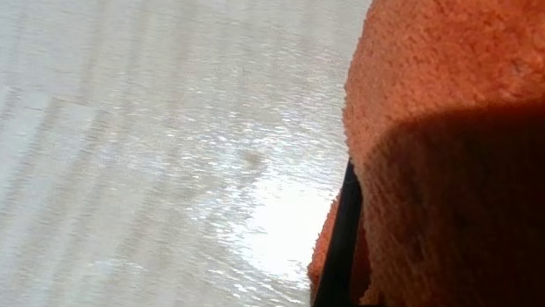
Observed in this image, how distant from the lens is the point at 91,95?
5.68 inches

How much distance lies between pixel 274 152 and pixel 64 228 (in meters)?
0.050

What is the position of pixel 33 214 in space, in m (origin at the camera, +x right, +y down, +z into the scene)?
(-0.053, 0.014, 0.140)

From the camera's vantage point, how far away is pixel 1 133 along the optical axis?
0.145 meters

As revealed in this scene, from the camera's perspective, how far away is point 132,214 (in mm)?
136

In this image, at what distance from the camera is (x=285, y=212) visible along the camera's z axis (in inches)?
5.13

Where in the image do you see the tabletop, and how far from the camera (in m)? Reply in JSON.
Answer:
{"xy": [39, 147], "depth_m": 0.142}

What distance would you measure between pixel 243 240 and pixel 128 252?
0.085ft

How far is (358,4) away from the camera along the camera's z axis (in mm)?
137

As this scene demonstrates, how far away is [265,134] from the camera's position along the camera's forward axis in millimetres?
135

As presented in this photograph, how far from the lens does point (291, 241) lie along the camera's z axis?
129 mm

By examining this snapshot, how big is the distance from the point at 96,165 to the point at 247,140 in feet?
0.115

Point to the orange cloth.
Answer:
[528, 128]

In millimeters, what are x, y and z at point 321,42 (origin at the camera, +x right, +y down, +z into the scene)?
(12, -27, 136)

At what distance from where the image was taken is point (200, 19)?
0.143 m

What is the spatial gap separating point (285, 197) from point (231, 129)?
0.021 metres
